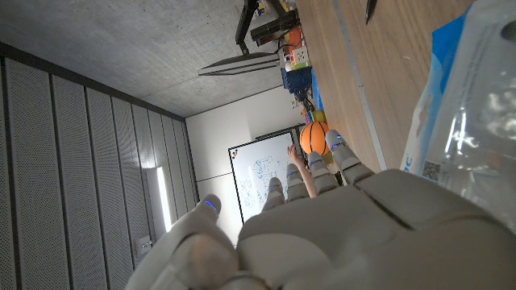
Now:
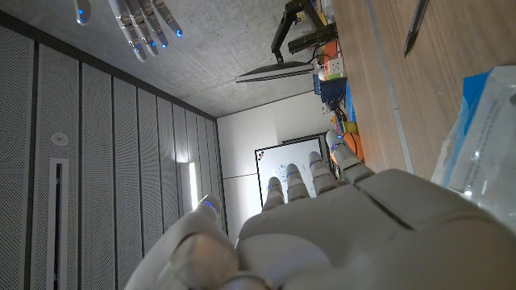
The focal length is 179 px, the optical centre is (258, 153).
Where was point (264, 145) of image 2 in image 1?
[237, 143]
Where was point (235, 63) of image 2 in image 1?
[199, 57]
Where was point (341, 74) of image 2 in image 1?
[306, 63]
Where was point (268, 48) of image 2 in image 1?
[233, 41]
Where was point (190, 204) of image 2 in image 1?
[161, 211]
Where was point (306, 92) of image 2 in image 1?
[276, 87]
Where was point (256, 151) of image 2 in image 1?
[230, 150]
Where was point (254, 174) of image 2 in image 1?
[229, 173]
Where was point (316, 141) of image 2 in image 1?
[288, 135]
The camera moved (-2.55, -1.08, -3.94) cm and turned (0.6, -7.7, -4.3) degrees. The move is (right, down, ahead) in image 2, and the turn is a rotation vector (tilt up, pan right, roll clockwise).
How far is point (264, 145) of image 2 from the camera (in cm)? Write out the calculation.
In image 1: (237, 143)
Lens distortion: small
Without the rotation = (237, 143) rotated by (-0.6, 7.7, 4.3) degrees = (262, 144)
Parallax in x = 262 - 264 = -2 px, too small to triangulate
Depth ≈ 252.5 cm
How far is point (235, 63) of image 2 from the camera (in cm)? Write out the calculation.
In image 1: (199, 57)
Lens distortion: small, but non-square pixels can throw off triangulation
Depth ≈ 162.8 cm
